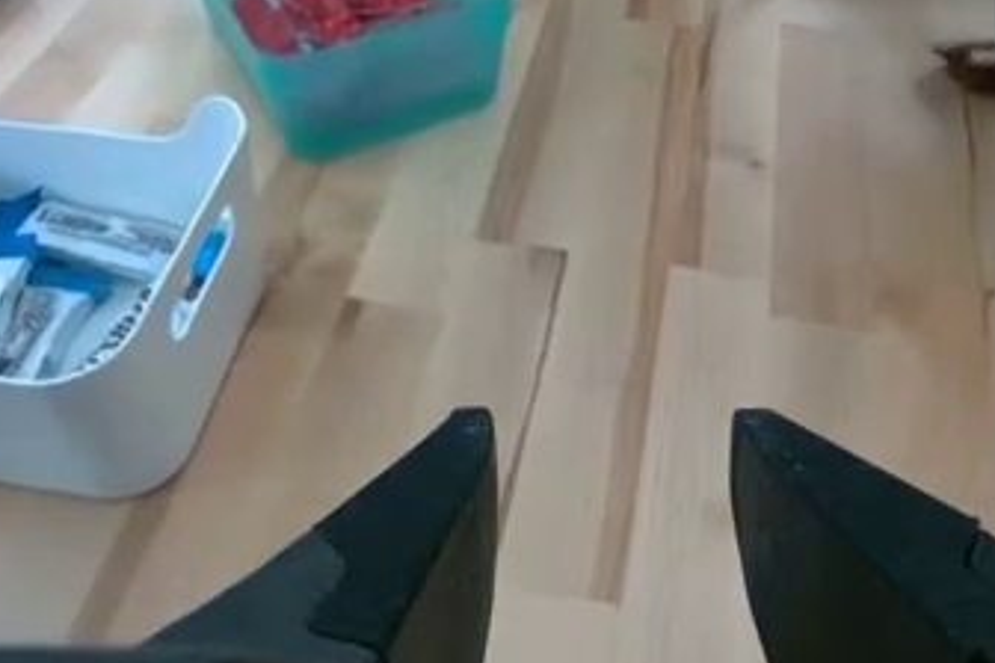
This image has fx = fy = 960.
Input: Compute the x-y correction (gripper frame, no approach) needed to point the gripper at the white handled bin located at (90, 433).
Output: In the gripper's own frame, pointing the fingers straight at the white handled bin located at (90, 433) calls for a shift of 149 mm to the left and 92 mm down.
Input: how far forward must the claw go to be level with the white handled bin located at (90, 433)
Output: Counting only the direction the gripper points, the white handled bin located at (90, 433) is ahead of the jaw tips by 169 mm.
